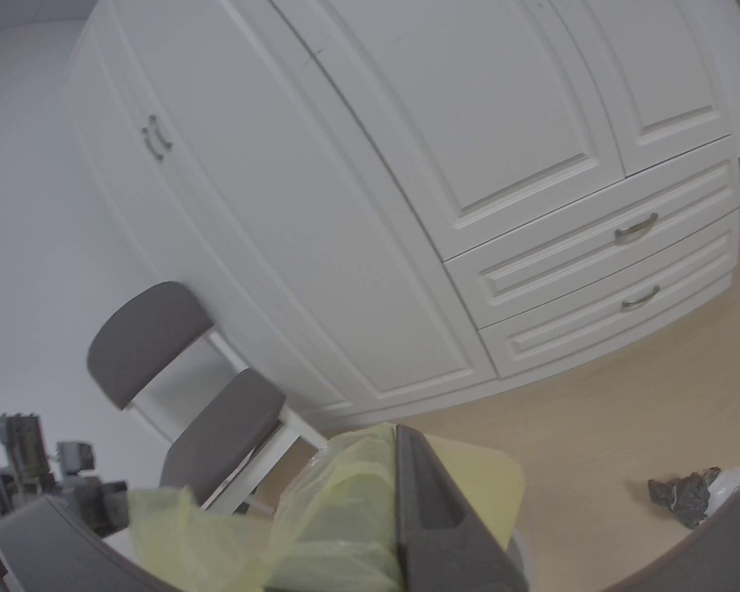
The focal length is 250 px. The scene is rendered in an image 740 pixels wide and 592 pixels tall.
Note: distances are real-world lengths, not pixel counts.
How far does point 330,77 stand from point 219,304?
61.8 centimetres

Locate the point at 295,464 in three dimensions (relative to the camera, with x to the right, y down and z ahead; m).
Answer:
(-0.301, 0.654, 0.850)

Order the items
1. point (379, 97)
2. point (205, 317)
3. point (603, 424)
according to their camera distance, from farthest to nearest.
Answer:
1. point (205, 317)
2. point (603, 424)
3. point (379, 97)

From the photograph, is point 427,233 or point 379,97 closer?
point 379,97

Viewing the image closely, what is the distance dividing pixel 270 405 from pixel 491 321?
18.66 inches

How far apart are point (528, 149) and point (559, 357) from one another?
0.495m

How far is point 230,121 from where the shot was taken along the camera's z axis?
1.308 feet

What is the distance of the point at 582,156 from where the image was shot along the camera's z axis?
1.003 feet

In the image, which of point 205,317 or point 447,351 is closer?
point 447,351

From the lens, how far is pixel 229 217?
0.510m

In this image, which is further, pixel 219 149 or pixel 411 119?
pixel 219 149

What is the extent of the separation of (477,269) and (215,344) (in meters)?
0.732

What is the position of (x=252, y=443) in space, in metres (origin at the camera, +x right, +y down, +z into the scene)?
(-0.202, 0.247, 0.368)

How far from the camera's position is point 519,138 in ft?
1.066

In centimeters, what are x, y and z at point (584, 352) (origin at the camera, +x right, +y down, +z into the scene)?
(54.4, 14.5, 50.1)

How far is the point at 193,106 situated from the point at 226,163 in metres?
0.157

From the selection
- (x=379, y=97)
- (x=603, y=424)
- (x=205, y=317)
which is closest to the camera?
(x=379, y=97)

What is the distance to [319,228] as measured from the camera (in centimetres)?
48.4

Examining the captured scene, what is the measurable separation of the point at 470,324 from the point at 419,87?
18.29 inches

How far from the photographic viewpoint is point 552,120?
29.3 cm

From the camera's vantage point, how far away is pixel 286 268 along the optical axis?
0.550m

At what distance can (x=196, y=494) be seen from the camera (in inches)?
11.84

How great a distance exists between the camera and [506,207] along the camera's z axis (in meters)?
0.386
